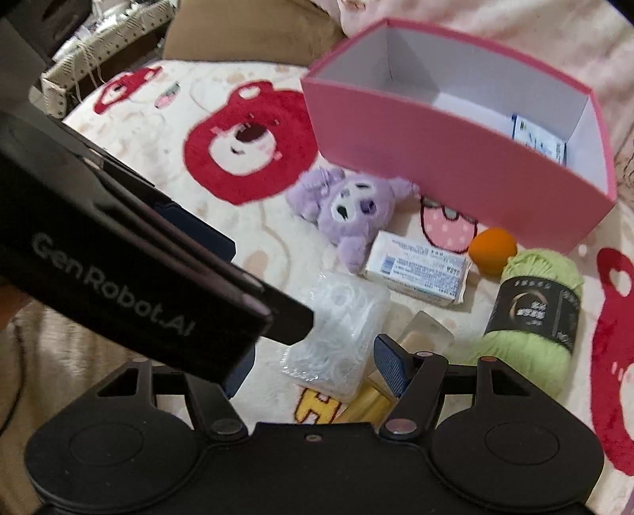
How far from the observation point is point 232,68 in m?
0.468

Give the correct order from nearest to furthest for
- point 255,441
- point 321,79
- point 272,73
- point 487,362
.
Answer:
point 255,441, point 487,362, point 321,79, point 272,73

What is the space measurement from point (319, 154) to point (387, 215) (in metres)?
0.130

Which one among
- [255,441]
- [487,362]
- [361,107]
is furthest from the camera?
[361,107]

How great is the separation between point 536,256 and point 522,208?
5.1 centimetres

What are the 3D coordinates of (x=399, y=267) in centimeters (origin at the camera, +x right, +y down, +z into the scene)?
(6.9, -0.5, 23.2)

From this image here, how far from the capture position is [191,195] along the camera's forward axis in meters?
0.329

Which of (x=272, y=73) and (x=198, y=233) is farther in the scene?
(x=272, y=73)

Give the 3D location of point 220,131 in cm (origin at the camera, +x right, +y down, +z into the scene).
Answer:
(-13.4, -20.7, 37.7)

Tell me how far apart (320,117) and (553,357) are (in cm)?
27.5

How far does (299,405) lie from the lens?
213mm

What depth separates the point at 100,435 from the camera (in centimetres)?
4.5

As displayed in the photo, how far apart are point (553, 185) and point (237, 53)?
58.3 cm

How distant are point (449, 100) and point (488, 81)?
6.8 cm

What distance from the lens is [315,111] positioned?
0.251m

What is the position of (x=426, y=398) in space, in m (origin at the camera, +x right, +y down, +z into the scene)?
(0.030, 0.033, 0.069)

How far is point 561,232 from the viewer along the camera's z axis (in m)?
0.185

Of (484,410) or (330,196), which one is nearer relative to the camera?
(484,410)

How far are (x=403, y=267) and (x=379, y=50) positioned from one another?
30.1 centimetres

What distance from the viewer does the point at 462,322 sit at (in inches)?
8.59

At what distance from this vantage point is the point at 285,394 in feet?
0.715

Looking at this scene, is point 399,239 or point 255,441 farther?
point 399,239

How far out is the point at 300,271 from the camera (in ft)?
0.867
